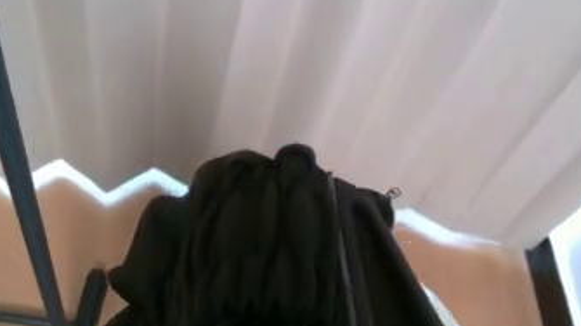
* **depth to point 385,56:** 92.3cm
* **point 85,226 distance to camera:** 112.4cm
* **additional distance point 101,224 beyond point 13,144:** 66.4cm
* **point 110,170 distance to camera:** 110.8cm
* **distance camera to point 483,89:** 97.4cm
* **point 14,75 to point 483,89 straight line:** 78.9cm
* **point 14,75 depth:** 95.1cm
